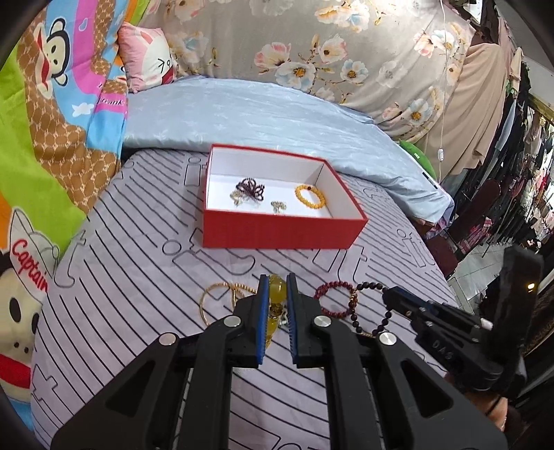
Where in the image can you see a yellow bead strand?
(277, 290)

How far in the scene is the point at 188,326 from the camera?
19.0 cm

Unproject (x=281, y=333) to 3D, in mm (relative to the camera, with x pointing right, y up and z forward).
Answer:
(5, -121, 215)

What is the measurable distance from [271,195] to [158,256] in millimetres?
225

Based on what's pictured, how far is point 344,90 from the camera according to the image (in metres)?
1.06

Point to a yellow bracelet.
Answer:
[310,196]

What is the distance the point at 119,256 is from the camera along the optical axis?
0.21 metres

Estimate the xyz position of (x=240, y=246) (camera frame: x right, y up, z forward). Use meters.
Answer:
(-0.048, -0.029, 0.278)

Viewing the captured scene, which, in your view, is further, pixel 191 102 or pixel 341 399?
pixel 191 102

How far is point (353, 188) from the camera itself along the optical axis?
1.623ft

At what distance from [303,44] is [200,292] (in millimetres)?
1212

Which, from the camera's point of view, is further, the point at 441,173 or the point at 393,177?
the point at 441,173

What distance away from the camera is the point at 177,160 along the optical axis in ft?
1.29

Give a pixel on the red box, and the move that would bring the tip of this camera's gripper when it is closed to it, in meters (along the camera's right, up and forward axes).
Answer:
(277,231), offset (0.001, 0.026, 0.138)

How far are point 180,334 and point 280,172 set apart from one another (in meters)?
0.34

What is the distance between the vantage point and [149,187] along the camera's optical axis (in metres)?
0.31

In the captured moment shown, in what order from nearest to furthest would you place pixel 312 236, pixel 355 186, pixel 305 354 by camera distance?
pixel 305 354 < pixel 312 236 < pixel 355 186

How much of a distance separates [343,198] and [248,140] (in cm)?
25.3

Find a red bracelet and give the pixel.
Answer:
[334,299]

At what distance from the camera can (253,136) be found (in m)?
0.48

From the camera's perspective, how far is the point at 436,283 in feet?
1.08
